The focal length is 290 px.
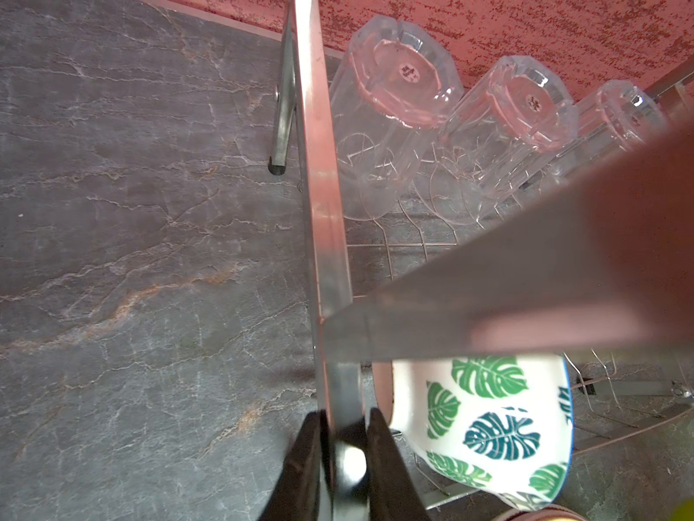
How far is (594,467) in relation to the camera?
0.962 ft

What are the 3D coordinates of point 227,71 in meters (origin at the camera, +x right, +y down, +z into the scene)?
(-0.118, -0.174, 0.286)

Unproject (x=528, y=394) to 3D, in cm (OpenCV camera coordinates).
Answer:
(6.7, 4.7, 11.0)

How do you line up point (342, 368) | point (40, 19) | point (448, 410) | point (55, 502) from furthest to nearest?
point (40, 19) > point (55, 502) > point (448, 410) > point (342, 368)

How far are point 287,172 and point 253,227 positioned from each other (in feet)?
0.204

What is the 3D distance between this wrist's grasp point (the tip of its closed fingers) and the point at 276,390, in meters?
0.142

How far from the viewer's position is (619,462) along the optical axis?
30.5cm

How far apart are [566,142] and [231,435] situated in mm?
288

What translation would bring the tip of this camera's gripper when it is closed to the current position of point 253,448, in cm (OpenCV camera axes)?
(-6.4, 7.3, 11.0)

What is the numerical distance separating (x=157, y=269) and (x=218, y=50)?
8.50 inches

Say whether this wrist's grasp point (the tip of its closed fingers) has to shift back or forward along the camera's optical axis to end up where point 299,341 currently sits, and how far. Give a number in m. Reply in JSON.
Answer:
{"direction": "forward", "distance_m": 0.141}

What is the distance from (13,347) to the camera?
7.03 inches

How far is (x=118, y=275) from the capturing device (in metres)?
0.208

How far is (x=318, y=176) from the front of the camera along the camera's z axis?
3.69 inches

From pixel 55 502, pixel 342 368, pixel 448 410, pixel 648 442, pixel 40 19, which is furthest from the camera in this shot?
pixel 648 442

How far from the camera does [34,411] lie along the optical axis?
0.570ft

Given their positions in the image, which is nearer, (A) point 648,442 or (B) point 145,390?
(B) point 145,390

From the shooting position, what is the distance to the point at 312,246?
0.296 feet

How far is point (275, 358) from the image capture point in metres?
0.226

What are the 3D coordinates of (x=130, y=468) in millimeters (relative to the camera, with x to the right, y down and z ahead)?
(-135, 121, 181)

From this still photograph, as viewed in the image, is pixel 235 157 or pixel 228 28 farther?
pixel 228 28

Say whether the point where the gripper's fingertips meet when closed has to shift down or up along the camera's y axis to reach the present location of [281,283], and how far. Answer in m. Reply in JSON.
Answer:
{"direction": "up", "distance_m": 0.033}

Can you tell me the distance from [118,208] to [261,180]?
0.110m

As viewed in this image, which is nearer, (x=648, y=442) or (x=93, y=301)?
(x=93, y=301)

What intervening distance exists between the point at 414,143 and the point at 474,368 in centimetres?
11.6

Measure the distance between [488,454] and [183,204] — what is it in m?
0.251

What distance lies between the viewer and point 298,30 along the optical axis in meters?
0.114
